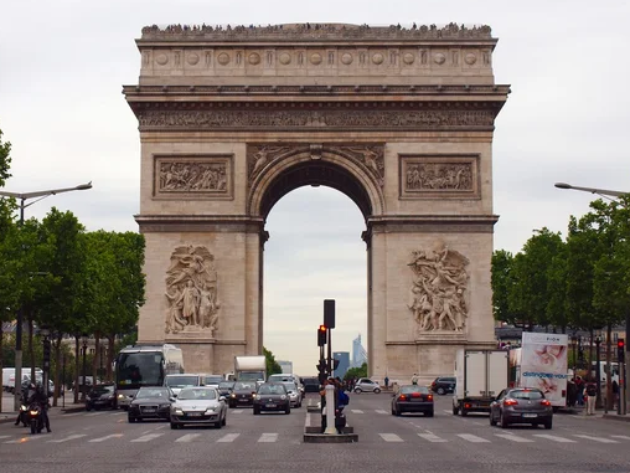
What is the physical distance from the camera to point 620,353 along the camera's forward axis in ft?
200

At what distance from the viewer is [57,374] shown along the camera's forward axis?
76.2m

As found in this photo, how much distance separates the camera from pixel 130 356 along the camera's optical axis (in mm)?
70869

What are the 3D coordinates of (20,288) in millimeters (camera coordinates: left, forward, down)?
(12617, 60741, 2232)

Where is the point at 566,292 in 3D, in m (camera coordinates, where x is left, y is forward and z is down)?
(-12.78, 72.38, 2.84)

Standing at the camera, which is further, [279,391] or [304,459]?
[279,391]

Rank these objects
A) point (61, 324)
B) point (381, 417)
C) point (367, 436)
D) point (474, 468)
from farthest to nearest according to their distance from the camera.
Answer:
point (61, 324) → point (381, 417) → point (367, 436) → point (474, 468)

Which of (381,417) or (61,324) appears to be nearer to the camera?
(381,417)

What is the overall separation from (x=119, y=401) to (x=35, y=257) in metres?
11.8

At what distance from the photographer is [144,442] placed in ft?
126

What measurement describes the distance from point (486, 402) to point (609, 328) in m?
12.1

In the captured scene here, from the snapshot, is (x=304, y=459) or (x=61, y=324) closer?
(x=304, y=459)

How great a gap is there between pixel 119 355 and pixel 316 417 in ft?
58.6

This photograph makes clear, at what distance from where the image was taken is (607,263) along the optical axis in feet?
208

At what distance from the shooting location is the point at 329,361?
128ft

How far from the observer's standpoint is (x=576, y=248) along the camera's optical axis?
233 ft

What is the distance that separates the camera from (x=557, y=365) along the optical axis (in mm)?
67595

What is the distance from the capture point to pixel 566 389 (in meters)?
68.9

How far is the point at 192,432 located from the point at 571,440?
11.9 meters

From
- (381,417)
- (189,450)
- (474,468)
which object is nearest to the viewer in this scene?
(474,468)

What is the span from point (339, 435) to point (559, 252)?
43.3 m

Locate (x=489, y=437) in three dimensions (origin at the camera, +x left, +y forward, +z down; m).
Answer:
(-5.07, 41.38, 5.84)

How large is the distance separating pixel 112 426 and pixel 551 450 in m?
21.2
